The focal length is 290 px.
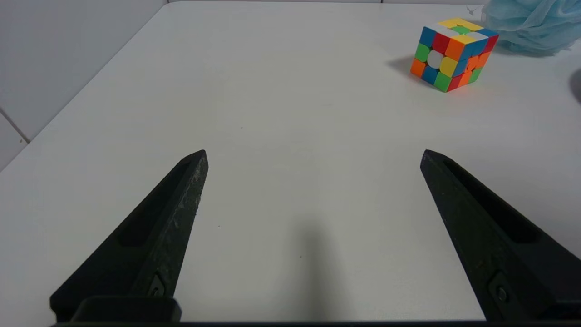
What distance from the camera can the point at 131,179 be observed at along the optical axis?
0.772 ft

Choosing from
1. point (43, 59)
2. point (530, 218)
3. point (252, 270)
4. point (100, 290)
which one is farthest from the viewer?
point (43, 59)

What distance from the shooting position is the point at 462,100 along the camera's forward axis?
0.31 m

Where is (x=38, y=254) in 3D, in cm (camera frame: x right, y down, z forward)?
(-16.3, 6.1, 19.0)

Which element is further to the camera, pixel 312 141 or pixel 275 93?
pixel 275 93

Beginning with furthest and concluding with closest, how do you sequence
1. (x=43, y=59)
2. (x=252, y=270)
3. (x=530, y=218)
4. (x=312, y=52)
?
1. (x=312, y=52)
2. (x=43, y=59)
3. (x=530, y=218)
4. (x=252, y=270)

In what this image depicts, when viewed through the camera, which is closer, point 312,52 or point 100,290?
point 100,290

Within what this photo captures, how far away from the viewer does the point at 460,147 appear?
0.853 feet

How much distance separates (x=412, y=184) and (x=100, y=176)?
0.25 metres

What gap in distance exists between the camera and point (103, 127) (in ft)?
0.92

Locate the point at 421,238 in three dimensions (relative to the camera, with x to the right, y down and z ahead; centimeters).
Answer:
(9.1, 5.2, 19.7)

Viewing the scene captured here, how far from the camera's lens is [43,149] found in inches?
10.21

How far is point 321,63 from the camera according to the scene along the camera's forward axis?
0.37 m

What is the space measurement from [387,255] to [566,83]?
330 millimetres

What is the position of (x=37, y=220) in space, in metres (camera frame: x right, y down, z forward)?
(-0.180, 0.042, 0.208)

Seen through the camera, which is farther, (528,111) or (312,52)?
(312,52)

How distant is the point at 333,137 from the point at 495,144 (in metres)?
0.15

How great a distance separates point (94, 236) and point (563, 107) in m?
0.45

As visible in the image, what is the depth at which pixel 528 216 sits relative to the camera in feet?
0.69

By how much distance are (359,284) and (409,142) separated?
0.14m

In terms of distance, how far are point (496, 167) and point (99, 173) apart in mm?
329

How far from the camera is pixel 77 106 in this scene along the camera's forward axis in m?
0.30

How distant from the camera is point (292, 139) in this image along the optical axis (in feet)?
0.88
